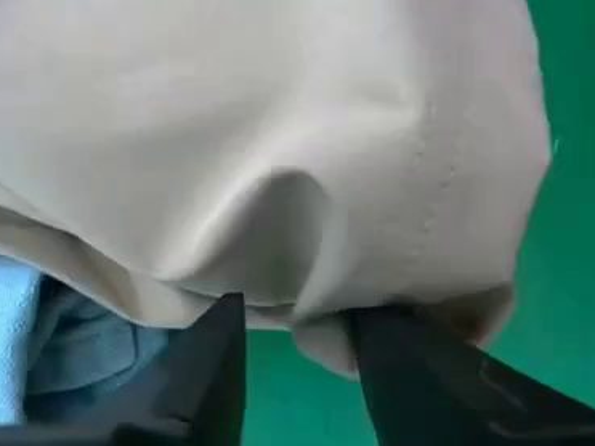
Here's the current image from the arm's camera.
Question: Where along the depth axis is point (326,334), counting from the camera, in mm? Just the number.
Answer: 103

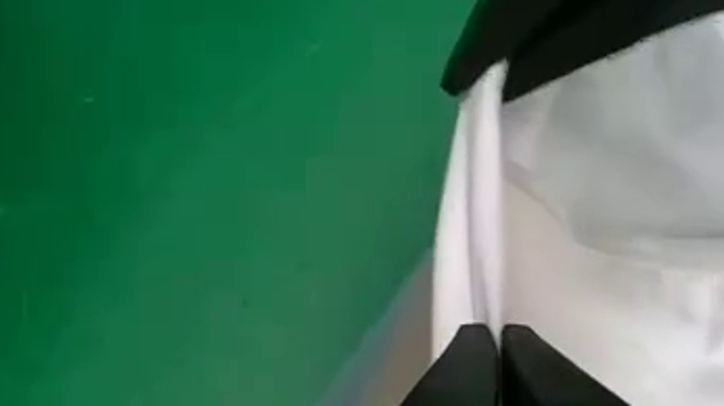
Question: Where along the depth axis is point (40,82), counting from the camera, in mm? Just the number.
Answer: 280

